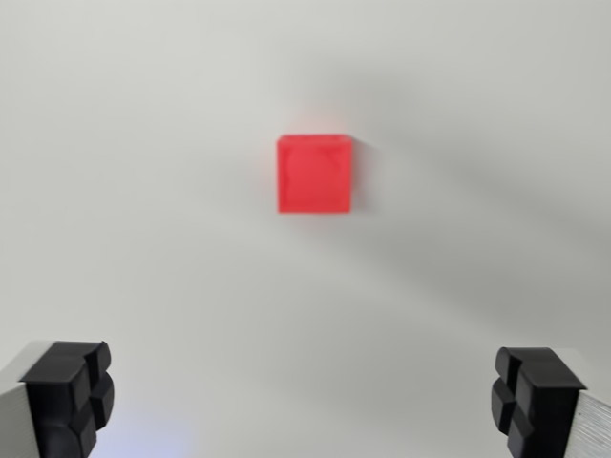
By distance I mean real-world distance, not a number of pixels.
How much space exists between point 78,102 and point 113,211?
9.1cm

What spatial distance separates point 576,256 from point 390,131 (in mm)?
195

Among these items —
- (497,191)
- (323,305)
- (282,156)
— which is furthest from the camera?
(323,305)

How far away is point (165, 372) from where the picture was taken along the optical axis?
455 mm

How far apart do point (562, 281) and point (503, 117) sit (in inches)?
6.09

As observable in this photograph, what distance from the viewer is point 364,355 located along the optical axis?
1.471 ft

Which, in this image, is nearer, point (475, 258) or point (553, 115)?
point (553, 115)

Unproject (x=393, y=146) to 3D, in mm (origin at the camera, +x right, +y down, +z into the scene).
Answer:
(66, -69, 395)

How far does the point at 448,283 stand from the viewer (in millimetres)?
428

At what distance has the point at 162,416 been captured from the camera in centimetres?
46.8

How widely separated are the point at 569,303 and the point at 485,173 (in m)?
0.14

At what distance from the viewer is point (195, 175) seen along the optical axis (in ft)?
1.32

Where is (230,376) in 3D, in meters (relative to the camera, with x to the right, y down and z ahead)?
(-0.078, 0.137, 0.456)

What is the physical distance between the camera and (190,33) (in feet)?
1.23

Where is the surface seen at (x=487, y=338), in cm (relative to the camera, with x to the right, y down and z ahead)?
(15.9, 9.8, 44.2)

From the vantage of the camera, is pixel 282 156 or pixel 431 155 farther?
pixel 431 155

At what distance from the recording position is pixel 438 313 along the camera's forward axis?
436mm

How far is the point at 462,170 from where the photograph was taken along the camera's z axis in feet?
1.31

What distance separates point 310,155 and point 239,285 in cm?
14.8

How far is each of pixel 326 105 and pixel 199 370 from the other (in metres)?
0.27

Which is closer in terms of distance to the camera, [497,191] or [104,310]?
[497,191]

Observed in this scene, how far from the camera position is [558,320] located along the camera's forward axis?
437mm

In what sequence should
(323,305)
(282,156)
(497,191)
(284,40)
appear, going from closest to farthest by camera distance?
(282,156) → (284,40) → (497,191) → (323,305)
